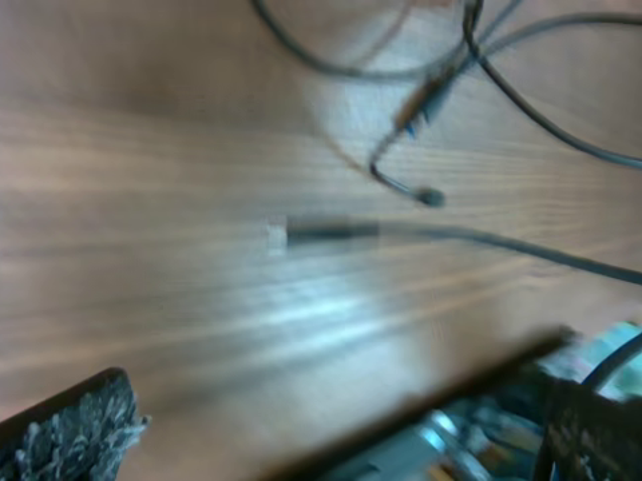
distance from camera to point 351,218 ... 25.3 cm.
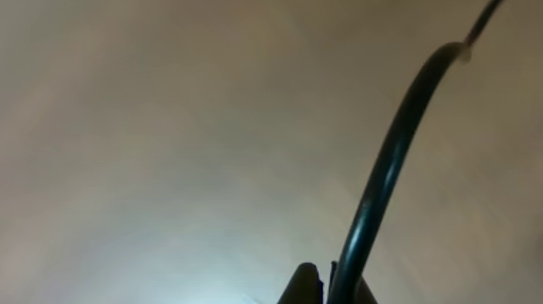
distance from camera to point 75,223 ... 40.4 cm.
